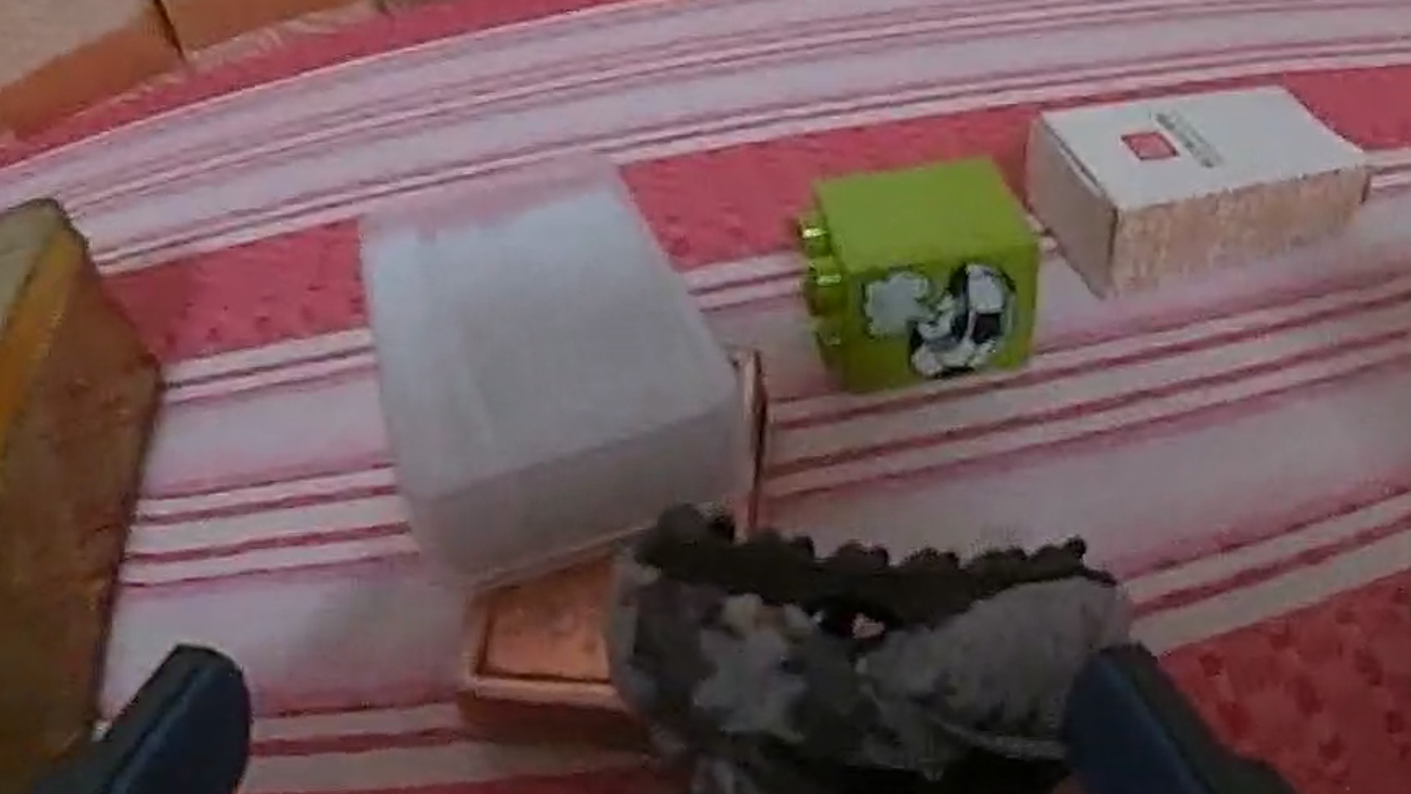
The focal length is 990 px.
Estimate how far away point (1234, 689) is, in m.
0.13
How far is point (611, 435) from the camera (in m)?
0.14
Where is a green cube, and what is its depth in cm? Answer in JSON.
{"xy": [923, 262], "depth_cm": 17.4}
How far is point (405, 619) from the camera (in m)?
0.17
